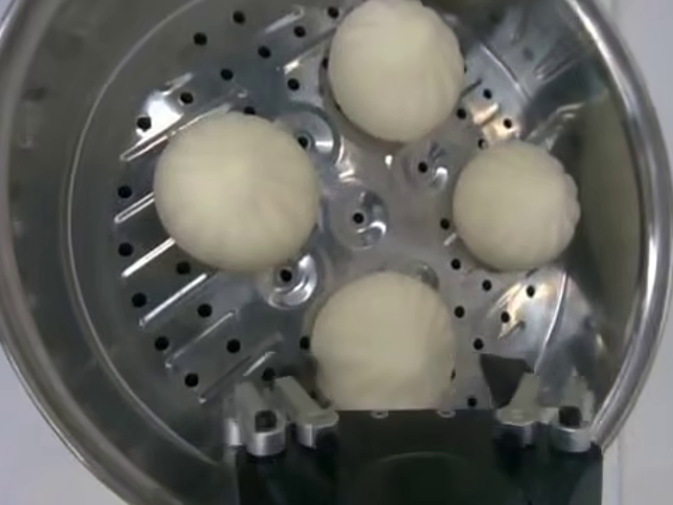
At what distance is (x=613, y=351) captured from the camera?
22.1 cm

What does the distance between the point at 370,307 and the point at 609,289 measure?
5.12 inches

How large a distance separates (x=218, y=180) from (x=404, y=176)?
0.111 m

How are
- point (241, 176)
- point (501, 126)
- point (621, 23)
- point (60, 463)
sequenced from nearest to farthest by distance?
point (241, 176), point (501, 126), point (60, 463), point (621, 23)

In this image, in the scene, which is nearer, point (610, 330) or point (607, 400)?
point (607, 400)

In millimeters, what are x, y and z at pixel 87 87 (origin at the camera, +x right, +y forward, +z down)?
(-113, 222, -75)

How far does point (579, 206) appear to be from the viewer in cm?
24.7

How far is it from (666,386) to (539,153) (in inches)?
11.76

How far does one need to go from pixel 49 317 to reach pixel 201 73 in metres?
0.141

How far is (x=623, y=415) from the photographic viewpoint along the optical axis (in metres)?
0.202

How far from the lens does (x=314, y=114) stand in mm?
260

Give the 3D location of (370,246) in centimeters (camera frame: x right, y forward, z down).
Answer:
(2.0, 25.7, -0.3)

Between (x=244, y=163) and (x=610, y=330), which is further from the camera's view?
(x=610, y=330)

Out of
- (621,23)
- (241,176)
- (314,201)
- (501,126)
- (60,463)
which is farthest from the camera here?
(621,23)

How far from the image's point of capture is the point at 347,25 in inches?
9.32

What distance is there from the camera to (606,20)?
0.229 m

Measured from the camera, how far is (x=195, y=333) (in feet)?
0.767

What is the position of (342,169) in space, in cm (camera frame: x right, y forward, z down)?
(0.4, 25.8, -4.6)

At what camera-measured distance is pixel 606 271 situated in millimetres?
241

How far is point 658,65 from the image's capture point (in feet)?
1.485

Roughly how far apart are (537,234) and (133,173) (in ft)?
0.685

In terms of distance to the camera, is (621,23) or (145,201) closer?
(145,201)

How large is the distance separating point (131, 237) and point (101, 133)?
51 mm
